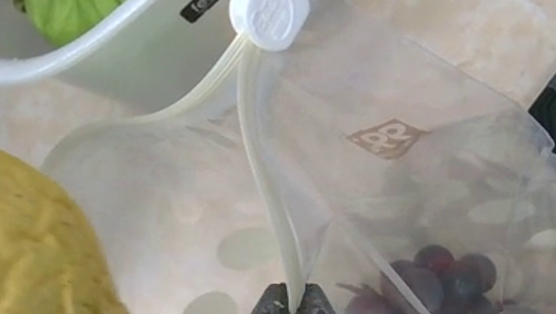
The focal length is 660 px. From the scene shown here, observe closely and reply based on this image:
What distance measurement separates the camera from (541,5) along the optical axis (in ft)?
1.264

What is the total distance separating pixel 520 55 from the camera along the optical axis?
1.257ft

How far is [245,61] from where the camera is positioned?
14.9 cm

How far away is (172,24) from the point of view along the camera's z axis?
0.372 metres

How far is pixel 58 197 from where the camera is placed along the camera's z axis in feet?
0.490

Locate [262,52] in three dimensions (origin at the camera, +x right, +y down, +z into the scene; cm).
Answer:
(-0.3, -2.3, 15.0)

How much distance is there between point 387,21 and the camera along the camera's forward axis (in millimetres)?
428

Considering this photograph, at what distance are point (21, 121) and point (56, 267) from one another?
1.507 ft

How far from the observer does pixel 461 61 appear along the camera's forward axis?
15.68 inches

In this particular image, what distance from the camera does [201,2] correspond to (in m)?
0.370

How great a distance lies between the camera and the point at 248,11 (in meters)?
0.138

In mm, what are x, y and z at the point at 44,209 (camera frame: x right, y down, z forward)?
(-50, 11, 143)

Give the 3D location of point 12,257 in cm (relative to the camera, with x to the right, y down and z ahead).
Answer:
(-5.3, 2.0, 13.2)
